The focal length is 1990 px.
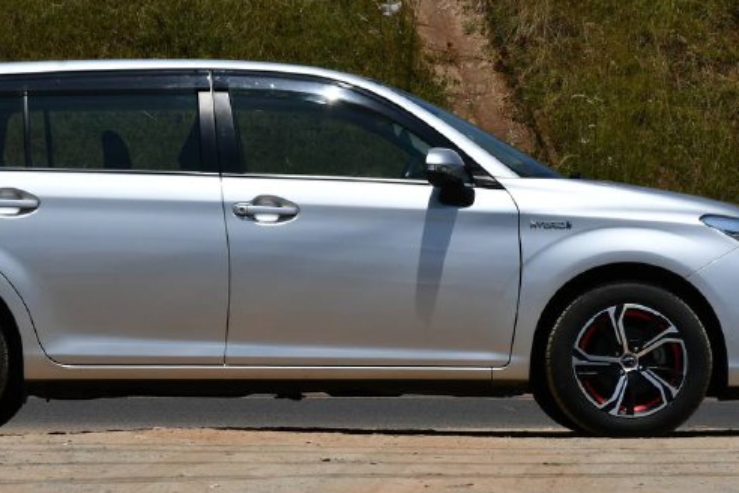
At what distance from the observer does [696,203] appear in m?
8.52

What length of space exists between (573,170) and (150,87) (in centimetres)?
984

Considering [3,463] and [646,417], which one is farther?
[646,417]

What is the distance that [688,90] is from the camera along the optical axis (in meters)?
19.8

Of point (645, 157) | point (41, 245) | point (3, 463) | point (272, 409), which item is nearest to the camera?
point (3, 463)

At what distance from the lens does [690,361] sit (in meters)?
8.34

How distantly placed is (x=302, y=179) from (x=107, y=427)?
8.13 ft

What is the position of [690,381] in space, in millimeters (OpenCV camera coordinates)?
(1329, 557, 8339)

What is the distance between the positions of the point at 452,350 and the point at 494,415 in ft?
8.90

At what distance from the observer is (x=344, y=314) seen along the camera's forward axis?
8284 mm

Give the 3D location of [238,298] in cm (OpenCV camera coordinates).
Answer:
(-55, 22, 827)

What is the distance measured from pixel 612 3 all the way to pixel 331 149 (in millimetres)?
13478

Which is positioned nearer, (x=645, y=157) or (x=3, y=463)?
(x=3, y=463)

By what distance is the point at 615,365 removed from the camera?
27.4 feet

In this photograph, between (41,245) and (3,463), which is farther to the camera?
(41,245)

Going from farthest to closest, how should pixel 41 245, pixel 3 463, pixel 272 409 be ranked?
pixel 272 409, pixel 41 245, pixel 3 463

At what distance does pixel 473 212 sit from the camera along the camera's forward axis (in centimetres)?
832

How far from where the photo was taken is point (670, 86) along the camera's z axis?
19868mm

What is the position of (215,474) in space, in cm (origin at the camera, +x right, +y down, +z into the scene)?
(-52, 77, 672)

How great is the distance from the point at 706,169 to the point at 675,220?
33.1 feet

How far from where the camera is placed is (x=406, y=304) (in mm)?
8303

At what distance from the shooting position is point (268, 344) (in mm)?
8310

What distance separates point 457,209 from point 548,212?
381mm
